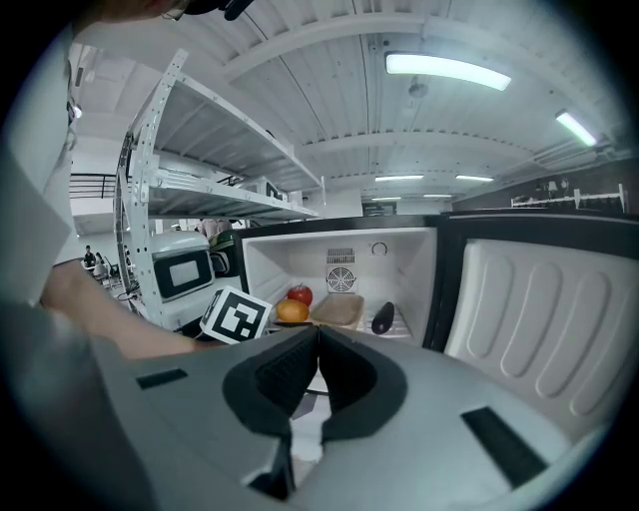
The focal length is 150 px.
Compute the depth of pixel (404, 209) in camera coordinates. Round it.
14 feet
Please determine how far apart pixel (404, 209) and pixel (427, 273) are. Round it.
17 feet
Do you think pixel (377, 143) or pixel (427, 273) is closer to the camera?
Pixel (427, 273)
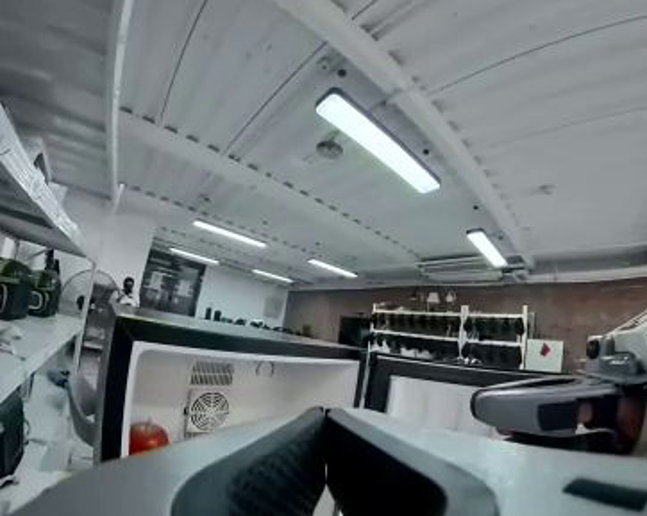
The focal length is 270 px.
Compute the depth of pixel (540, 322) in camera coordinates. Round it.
12 feet
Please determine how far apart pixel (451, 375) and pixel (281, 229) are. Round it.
14 feet
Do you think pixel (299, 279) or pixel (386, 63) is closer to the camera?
Pixel (386, 63)
